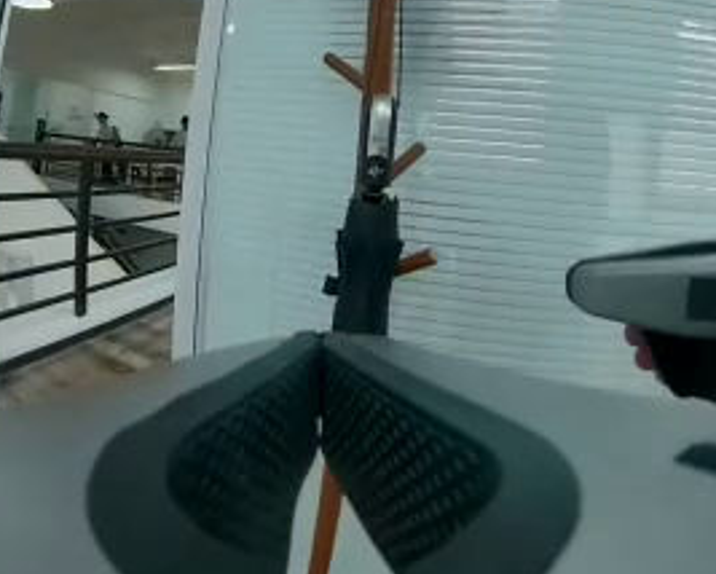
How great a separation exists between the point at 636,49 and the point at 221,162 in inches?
31.02

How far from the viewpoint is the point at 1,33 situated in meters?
0.837

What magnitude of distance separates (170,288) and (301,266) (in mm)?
2111

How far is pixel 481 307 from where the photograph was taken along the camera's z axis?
0.720 m

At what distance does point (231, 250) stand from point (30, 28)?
11.406 ft

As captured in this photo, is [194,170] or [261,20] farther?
[194,170]

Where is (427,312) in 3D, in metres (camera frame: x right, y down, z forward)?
(0.121, 0.046, 0.742)

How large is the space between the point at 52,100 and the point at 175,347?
9.731 feet

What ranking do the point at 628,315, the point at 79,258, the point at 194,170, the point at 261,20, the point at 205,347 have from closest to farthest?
the point at 628,315
the point at 261,20
the point at 194,170
the point at 205,347
the point at 79,258

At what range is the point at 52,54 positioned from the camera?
2.325 m

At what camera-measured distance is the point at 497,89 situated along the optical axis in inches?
23.82

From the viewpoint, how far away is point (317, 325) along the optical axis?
2.603ft

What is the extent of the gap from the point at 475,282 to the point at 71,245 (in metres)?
2.163

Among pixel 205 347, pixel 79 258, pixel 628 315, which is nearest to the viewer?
pixel 628 315

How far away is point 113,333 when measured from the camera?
209.2 centimetres

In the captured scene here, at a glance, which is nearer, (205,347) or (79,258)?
(205,347)

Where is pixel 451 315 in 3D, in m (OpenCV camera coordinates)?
(0.162, 0.052, 0.735)

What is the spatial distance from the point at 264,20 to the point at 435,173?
440mm

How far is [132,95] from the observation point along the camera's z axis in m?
2.512

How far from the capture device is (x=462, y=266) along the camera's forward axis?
0.706 meters

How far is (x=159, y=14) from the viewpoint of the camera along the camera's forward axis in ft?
7.579

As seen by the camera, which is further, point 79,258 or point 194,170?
point 79,258

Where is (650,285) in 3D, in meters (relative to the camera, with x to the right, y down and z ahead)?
(0.136, 0.008, 0.178)
